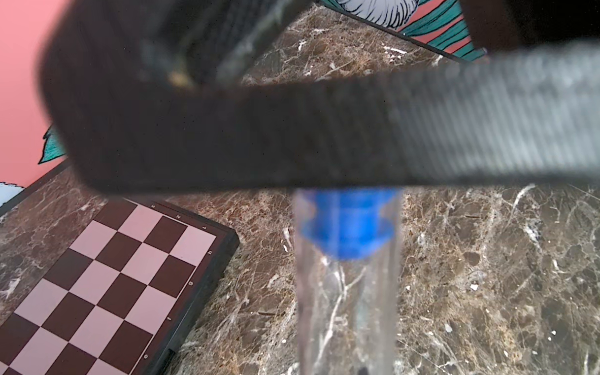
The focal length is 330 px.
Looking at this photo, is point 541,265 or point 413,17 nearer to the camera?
point 541,265

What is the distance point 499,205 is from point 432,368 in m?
0.198

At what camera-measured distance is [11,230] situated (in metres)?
0.405

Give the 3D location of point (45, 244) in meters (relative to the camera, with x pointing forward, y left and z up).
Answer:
(0.392, 0.273, -0.059)

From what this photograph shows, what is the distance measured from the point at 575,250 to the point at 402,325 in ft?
0.706

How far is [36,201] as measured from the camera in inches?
16.75

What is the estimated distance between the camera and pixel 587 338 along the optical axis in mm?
285

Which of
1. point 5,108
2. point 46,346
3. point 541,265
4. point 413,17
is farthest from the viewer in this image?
point 413,17

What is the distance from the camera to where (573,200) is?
1.205 ft

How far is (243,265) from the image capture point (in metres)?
0.359

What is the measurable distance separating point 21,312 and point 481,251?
1.468 ft

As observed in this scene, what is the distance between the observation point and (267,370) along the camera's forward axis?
301 millimetres

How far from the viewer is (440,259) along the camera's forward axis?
0.342 m

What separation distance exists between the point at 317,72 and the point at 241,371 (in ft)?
1.314

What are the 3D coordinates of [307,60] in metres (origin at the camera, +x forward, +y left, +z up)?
(0.543, -0.016, 0.191)

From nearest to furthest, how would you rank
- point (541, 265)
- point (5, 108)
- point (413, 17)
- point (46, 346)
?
point (46, 346), point (541, 265), point (5, 108), point (413, 17)

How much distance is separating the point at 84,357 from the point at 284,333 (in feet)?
0.543

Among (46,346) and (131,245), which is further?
(131,245)

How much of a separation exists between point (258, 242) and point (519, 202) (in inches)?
12.26

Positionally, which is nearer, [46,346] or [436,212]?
[46,346]

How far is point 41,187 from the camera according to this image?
1.435 ft

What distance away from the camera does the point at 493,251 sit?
342mm

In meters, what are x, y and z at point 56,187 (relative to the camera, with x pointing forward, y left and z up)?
(0.435, 0.289, -0.002)
